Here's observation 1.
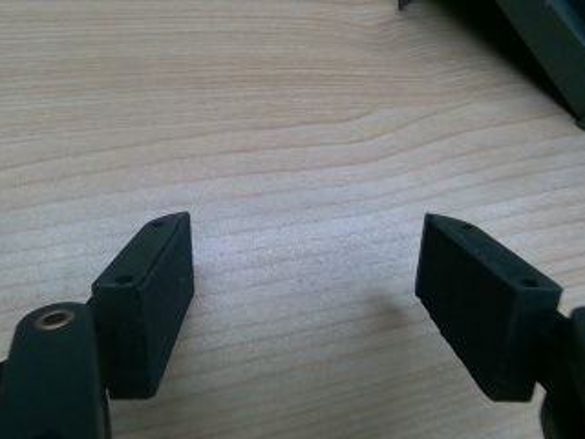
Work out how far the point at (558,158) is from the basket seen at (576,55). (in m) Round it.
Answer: 0.04m
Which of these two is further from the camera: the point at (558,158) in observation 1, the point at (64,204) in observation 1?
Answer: the point at (558,158) in observation 1
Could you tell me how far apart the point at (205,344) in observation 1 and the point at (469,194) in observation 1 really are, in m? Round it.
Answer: 0.10m
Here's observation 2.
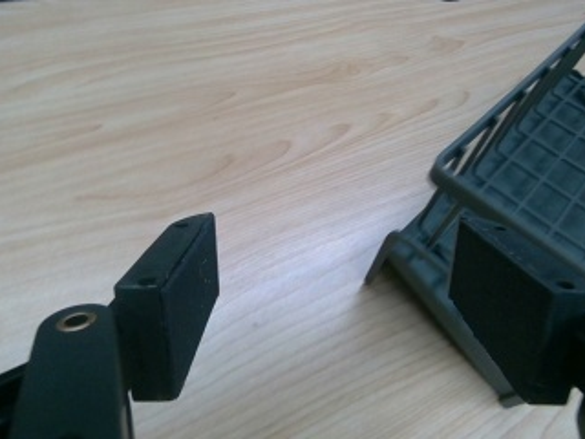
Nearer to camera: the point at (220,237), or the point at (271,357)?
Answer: the point at (271,357)
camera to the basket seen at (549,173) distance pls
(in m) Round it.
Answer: 0.28m
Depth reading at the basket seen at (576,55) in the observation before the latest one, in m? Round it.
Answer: 0.15m
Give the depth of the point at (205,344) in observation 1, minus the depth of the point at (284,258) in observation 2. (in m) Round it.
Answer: -0.13m
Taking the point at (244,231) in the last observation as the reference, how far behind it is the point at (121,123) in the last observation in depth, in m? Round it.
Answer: 0.04m
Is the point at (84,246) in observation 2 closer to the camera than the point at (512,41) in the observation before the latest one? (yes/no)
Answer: no
